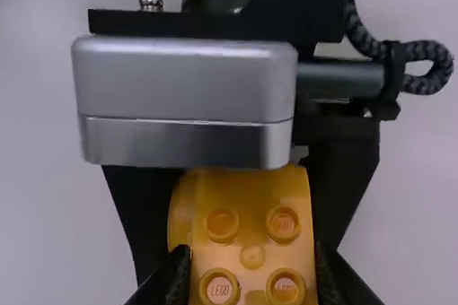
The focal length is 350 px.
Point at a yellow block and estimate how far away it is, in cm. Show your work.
Pixel: (244, 221)
Endpoints: (192, 261), (313, 255)
Size in the image = √((313 - 192)² + (261 - 255)²) = 121 px
Real size ≈ 3.1 cm
Depth = focal length · real size / size in the image = 350 · 3.1 / 121 = 9.0 cm
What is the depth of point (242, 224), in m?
0.093
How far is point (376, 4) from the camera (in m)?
0.268
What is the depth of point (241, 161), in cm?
6.7
